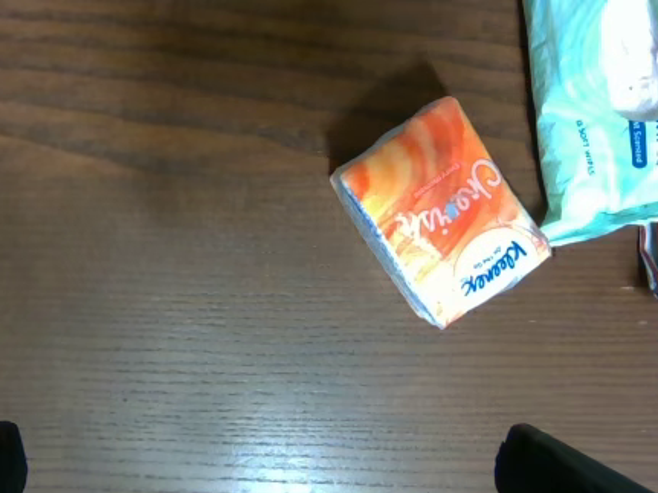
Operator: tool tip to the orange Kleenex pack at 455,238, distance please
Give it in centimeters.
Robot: 12.2 centimeters.
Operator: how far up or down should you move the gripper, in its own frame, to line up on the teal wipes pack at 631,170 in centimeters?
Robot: 2.8 centimeters up.
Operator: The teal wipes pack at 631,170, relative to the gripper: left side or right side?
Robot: Right.
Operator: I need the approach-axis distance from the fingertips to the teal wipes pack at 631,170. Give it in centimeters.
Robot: 10.8 centimeters.
